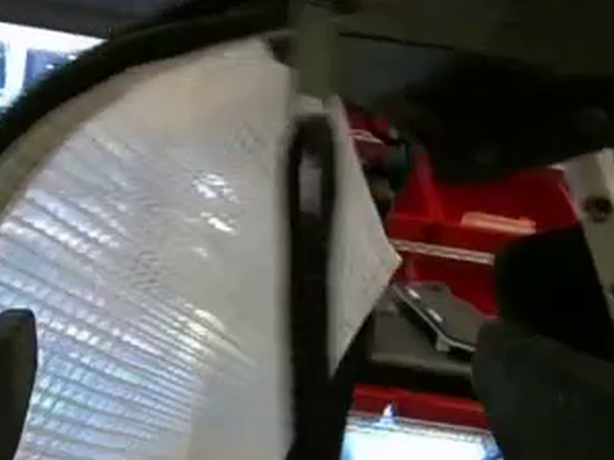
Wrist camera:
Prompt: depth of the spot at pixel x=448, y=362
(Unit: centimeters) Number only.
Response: 110.6

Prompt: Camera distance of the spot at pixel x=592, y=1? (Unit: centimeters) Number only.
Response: 14.0

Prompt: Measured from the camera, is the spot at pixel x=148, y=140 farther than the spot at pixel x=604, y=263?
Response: No

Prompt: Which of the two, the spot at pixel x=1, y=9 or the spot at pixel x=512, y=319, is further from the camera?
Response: spot at pixel x=1, y=9

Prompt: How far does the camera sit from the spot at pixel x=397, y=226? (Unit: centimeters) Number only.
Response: 229.3

